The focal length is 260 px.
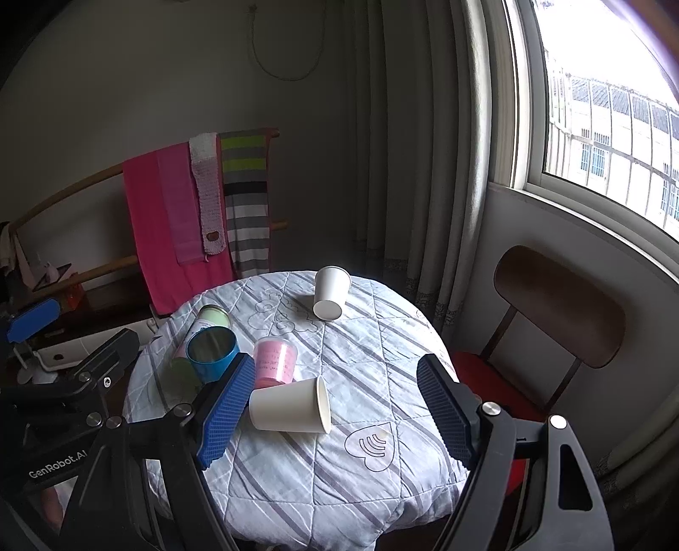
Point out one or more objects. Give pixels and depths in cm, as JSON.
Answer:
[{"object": "round table", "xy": [381, 381], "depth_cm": 37.1}, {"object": "wooden chair", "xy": [556, 314], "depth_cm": 51.6}, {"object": "white paper cup", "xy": [290, 405], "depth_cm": 27.3}]

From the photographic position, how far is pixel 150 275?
3.511 ft

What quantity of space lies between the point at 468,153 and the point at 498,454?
0.842m

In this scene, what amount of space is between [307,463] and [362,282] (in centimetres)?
43.2

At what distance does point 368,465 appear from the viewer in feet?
0.845

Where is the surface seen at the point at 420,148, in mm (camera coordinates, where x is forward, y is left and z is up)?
(833, -318, 525)

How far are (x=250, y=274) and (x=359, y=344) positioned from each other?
0.987m

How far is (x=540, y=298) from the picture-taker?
56.2 centimetres

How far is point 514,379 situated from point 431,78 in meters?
1.102

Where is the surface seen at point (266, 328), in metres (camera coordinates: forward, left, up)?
(0.481, 0.128, -0.072)

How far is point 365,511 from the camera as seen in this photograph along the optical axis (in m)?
0.212

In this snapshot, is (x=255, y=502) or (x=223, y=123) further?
(x=223, y=123)

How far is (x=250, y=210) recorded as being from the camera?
1155 millimetres

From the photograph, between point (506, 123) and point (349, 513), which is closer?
point (349, 513)

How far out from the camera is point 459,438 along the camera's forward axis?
0.070 m

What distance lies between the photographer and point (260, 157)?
3.533 feet

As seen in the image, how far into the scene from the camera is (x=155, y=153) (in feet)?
2.838

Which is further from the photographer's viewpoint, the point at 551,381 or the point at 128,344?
the point at 551,381
